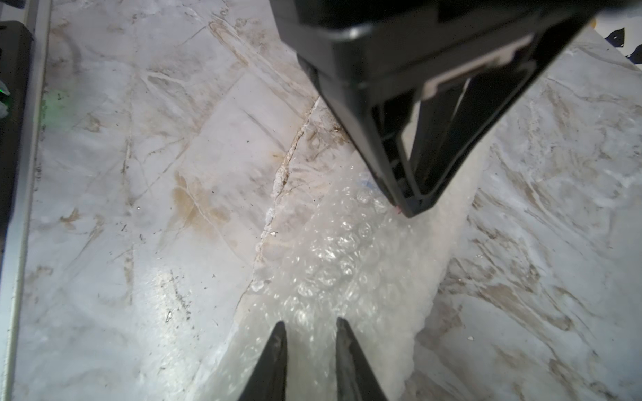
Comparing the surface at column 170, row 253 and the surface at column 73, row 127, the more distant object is the surface at column 73, row 127.
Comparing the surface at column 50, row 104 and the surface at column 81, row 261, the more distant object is the surface at column 50, row 104.
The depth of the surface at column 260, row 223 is 6.9 in.
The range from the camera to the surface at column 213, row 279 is 6.1 in.
